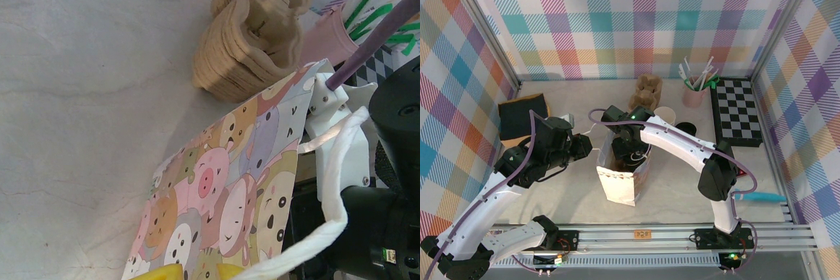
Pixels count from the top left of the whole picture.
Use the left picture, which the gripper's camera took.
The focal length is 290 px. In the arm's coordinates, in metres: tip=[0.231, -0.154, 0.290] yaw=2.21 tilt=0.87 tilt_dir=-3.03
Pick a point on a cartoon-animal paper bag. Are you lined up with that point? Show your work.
Cartoon-animal paper bag: at (223, 207)
Spot straight below the gripper: (74, 259)
Gap right in the picture ~ 0.060 m
Gap up in the picture ~ 0.037 m
Picture right, in the arm's axes = (cos(yaw), sin(yaw)) = (cos(2.21), sin(2.21)) = (-0.597, 0.803)
Picture up, in the arm's axes = (-sin(yaw), cos(yaw)) = (-0.803, -0.597)
Move = gap right * picture right + gap up * picture up = 0.060 * (-0.597, 0.803) + 0.037 * (-0.803, -0.597) = (-0.066, 0.026) m
New position = tip + move = (0.231, -0.154) + (-0.066, 0.026) = (0.165, -0.128) m
Distance to move = sqrt((-0.066)**2 + 0.026**2) = 0.071 m
Lined up (within 0.02 m)? 0.071 >= 0.02, so no
